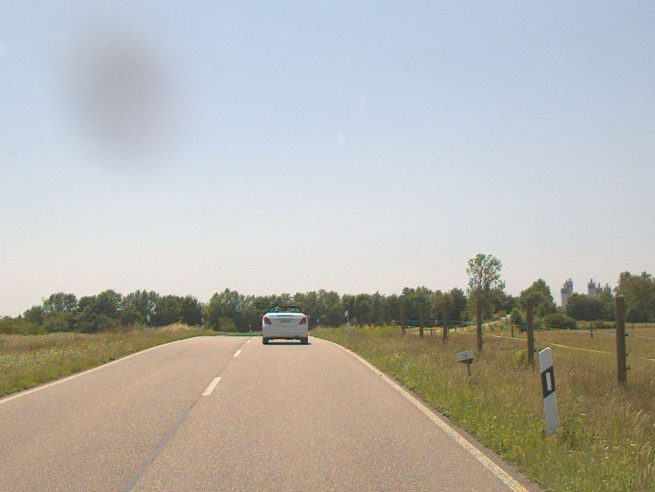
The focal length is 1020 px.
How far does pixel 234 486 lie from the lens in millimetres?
8022

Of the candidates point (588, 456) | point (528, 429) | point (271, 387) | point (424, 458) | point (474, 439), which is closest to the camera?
point (588, 456)

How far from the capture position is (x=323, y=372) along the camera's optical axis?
20.3 metres

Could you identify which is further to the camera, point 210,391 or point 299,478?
point 210,391

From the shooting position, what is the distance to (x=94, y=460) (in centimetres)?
920

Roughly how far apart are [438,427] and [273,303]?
88.2 ft

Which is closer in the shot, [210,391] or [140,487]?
[140,487]

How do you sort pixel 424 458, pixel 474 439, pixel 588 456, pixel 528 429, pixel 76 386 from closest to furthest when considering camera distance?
pixel 588 456 → pixel 424 458 → pixel 528 429 → pixel 474 439 → pixel 76 386

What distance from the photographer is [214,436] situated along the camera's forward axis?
10772mm

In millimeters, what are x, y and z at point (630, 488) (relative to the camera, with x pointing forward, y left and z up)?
(7118, -2119, -1617)

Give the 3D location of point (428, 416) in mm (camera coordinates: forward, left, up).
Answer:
(12846, -1281, -2053)

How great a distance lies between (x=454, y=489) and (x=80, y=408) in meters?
7.11

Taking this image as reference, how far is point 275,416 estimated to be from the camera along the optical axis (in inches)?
498

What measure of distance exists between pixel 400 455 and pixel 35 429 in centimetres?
439

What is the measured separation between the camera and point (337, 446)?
10.1 m

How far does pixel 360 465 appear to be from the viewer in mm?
9074

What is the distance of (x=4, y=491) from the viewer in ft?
25.5

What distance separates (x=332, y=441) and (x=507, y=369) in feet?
25.8

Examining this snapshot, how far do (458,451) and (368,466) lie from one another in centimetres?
143

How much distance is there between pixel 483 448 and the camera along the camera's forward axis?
10.1 m

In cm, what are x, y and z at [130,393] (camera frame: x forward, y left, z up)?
(1600, 312, -221)

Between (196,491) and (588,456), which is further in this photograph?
(588,456)

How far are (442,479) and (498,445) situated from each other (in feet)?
6.92
